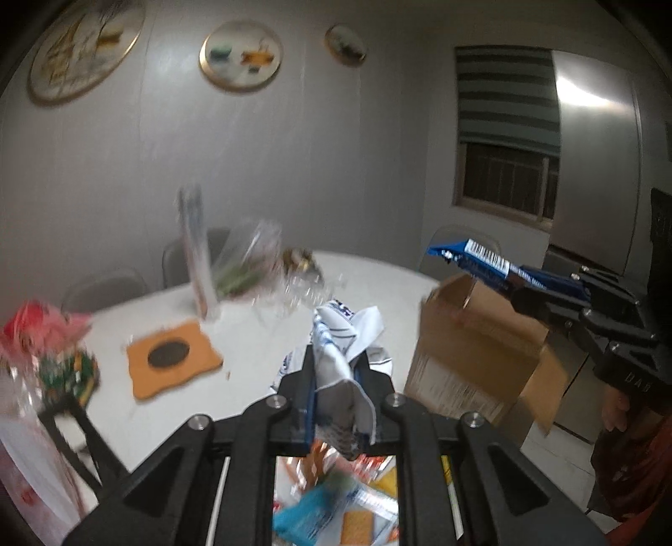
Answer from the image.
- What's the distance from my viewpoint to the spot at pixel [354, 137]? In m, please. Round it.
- around 1.37 m
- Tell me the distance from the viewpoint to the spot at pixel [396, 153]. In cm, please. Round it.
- around 164 cm
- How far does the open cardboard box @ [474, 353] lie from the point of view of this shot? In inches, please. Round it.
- around 9 in
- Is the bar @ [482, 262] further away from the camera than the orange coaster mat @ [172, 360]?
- nope
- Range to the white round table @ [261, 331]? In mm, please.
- around 513 mm
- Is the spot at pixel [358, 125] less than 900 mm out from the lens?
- nope
